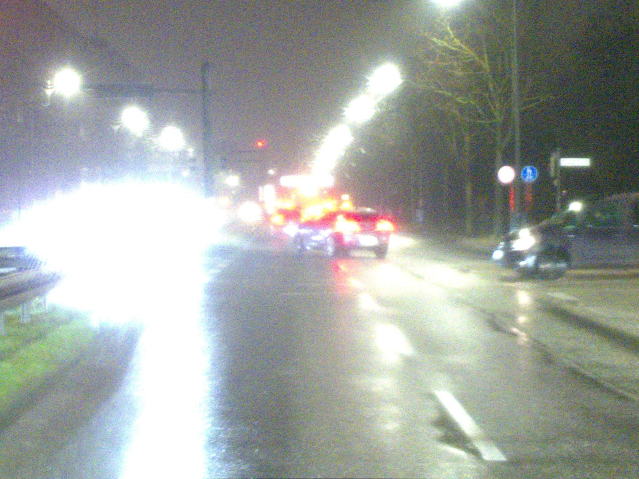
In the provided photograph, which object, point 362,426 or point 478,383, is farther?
point 478,383

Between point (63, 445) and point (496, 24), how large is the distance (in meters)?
49.6

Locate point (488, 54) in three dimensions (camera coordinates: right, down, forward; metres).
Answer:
(7.11, -7.74, 57.71)

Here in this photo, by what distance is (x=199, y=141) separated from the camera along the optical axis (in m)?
42.0

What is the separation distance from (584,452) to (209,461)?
2.46m

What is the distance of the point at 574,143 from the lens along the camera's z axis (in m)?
45.9

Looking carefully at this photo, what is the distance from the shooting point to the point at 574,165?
45.8 metres

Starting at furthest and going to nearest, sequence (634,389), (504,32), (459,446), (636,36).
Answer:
(636,36) > (504,32) > (634,389) > (459,446)

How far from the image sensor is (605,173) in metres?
45.8

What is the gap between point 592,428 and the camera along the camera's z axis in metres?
9.72

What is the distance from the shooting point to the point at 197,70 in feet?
137

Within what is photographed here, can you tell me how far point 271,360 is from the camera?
14.0m

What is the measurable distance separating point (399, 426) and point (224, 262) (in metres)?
32.5

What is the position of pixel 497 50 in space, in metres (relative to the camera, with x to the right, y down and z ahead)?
(7.52, -7.96, 58.02)

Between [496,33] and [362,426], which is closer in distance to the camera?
[362,426]

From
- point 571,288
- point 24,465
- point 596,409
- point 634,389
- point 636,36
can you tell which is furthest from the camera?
point 636,36

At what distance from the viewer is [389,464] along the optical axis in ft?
27.7

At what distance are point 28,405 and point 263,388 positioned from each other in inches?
96.4

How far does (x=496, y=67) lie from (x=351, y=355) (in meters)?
45.2

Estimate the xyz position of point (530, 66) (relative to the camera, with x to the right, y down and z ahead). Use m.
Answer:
(8.08, -6.59, 52.46)

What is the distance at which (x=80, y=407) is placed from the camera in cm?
1075

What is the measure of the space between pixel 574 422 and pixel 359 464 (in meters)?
2.28

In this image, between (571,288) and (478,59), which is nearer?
(571,288)
